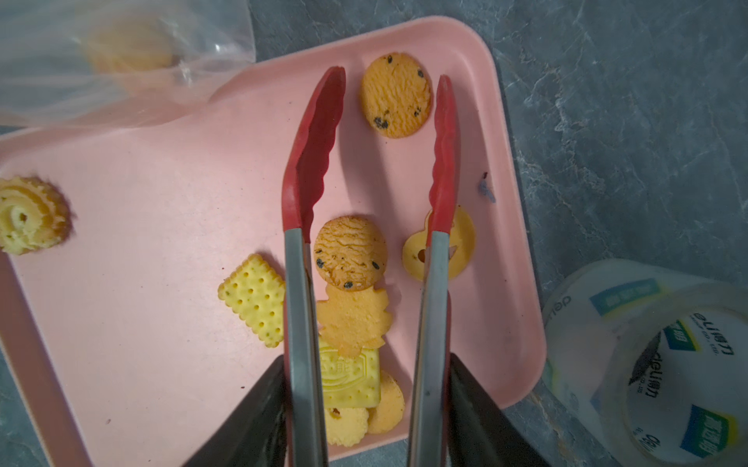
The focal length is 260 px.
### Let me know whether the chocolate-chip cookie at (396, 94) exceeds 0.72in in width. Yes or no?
yes

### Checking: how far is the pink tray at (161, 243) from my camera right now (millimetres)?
156mm

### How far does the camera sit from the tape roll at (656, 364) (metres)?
0.178m

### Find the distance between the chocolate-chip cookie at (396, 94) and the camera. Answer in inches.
5.8in

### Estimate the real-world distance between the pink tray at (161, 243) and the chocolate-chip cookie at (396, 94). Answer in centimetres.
16.0cm

